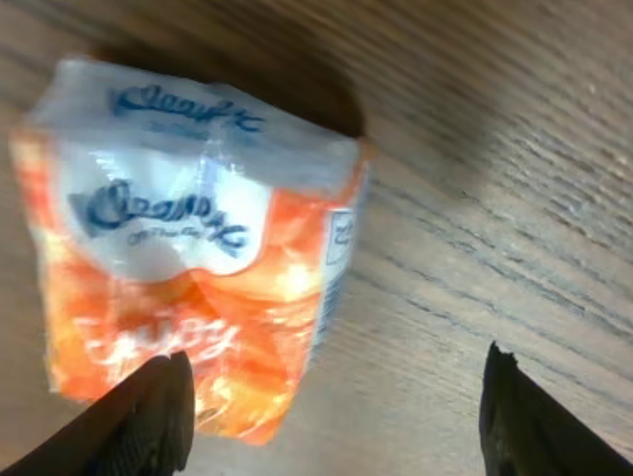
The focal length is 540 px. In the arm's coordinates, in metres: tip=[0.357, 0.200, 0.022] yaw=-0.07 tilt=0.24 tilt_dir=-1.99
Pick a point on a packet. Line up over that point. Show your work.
Packet: pixel (191, 191)
Going straight down, the gripper lands at: (324, 356)
Error right in the image ≈ -0.020 m
Error up in the image ≈ 0.035 m
Image right, in the arm's axes = (cos(yaw), sin(yaw)) = (cos(-0.07), sin(-0.07)) = (0.998, -0.070)
Image up, in the arm's axes = (-sin(yaw), cos(yaw)) = (0.070, 0.998)
Move = error right * image right + error up * image up = -0.020 * (0.998, -0.070) + 0.035 * (0.070, 0.998) = (-0.018, 0.036) m
Goal = tip + move = (0.357, 0.200) + (-0.018, 0.036) = (0.339, 0.236) m
Length of the move = sqrt((-0.018)^2 + 0.036^2) = 0.040 m
Lined up before moving (within 0.02 m)? 0.040 >= 0.02, so no
